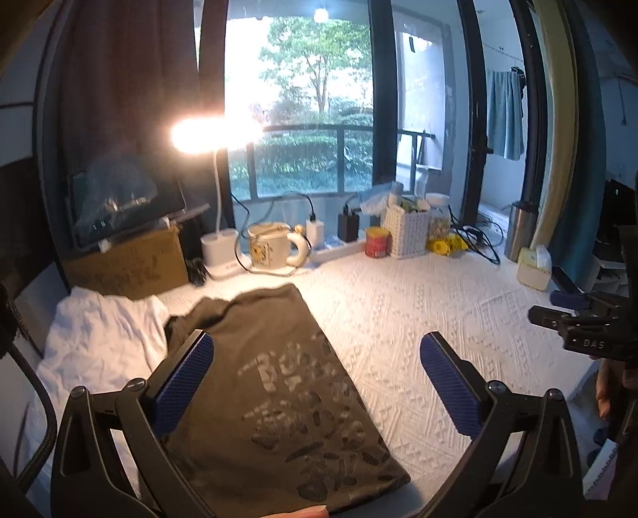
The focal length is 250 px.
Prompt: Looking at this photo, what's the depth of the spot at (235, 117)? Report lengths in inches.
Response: 19.5 in

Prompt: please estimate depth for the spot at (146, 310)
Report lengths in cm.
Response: 32.9 cm

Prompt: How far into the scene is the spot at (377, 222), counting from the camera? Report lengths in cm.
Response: 62.4 cm

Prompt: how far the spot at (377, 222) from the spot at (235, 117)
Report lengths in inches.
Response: 17.8 in

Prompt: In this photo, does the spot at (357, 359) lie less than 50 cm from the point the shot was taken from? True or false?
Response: true

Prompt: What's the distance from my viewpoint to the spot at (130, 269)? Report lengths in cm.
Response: 36.8 cm

